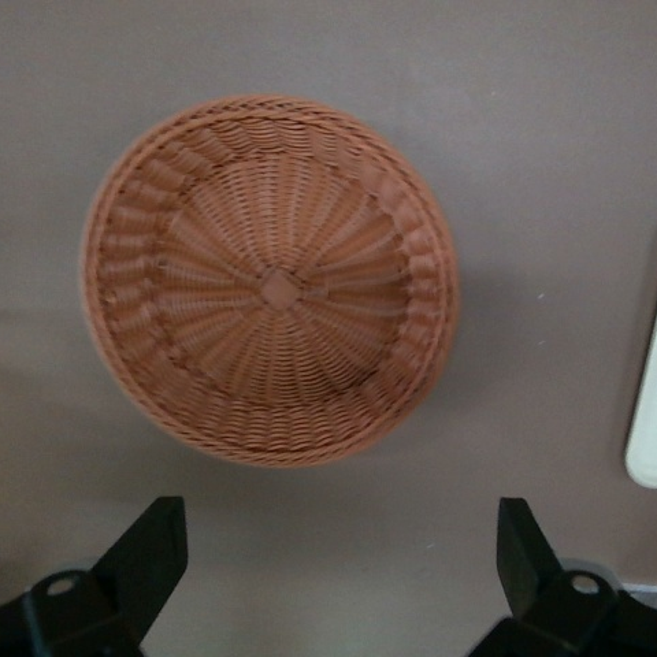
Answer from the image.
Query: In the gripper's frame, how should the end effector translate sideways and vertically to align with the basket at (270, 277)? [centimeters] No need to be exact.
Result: Left by 8 centimetres, up by 5 centimetres.
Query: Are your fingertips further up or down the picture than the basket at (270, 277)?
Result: Down.
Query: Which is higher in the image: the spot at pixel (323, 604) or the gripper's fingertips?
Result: The gripper's fingertips.
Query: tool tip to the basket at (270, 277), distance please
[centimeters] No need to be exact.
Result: About 31 centimetres.
